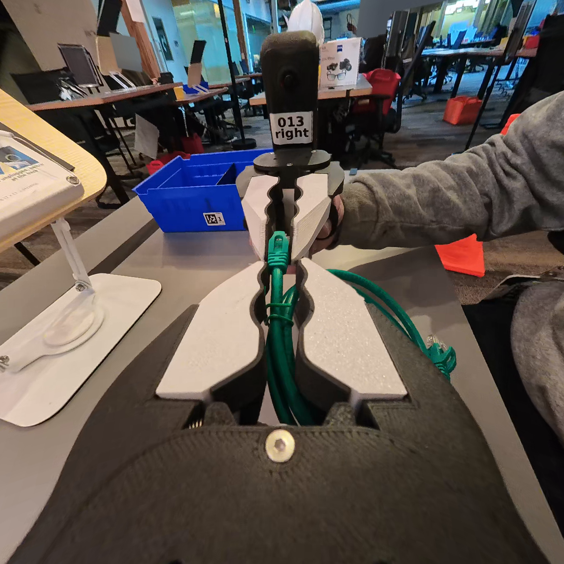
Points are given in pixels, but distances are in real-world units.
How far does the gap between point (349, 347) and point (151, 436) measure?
0.188ft

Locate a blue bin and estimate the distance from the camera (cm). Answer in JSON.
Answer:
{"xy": [189, 198], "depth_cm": 45.1}

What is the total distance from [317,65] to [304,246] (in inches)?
5.89

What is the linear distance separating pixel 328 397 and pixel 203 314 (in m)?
0.052

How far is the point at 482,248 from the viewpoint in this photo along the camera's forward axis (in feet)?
4.800

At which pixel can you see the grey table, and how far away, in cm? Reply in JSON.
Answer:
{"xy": [189, 265], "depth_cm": 43.2}

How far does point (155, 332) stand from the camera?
0.327 meters

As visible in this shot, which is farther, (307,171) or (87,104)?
(87,104)

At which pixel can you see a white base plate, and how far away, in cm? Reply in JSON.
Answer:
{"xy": [100, 320], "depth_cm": 34.3}

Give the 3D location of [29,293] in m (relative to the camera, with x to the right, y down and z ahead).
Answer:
(-0.446, 0.020, 0.418)

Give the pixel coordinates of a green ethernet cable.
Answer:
(276, 351)

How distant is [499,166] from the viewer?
0.296m

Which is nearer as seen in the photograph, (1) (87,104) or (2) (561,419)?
(2) (561,419)

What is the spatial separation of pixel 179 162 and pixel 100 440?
0.677 metres

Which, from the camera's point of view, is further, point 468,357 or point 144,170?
point 144,170

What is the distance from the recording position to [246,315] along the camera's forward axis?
0.088 meters

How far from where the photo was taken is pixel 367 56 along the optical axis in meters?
2.247

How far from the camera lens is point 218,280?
0.395 metres

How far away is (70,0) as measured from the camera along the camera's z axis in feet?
14.420

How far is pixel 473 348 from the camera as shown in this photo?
0.268 metres

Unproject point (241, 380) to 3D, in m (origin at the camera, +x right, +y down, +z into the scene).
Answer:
(-0.012, 0.028, 0.067)
